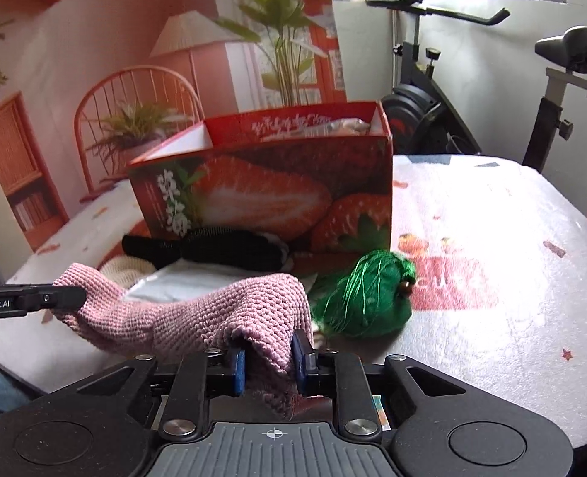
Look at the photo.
### Need to know the nearer one: the bed @ column 493, row 306 or the exercise bike @ column 451, row 111.
(A) the bed
(B) the exercise bike
(A)

### Need to know the nearer one: the pink cloth @ column 203, row 318 or the point at column 42, row 349.
(A) the pink cloth @ column 203, row 318
(B) the point at column 42, row 349
(A)

### Need to know the nearer one: the point at column 130, row 153 or the open red strawberry box @ column 269, row 190.
(A) the open red strawberry box @ column 269, row 190
(B) the point at column 130, row 153
(A)

### Need to know the nearer one: the point at column 36, row 158 or the point at column 214, row 223.
(A) the point at column 36, row 158
(B) the point at column 214, row 223
(B)

### Need to know the nearer one: the point at column 254, row 343 or the point at column 143, row 137.
(A) the point at column 254, row 343
(B) the point at column 143, row 137
(A)

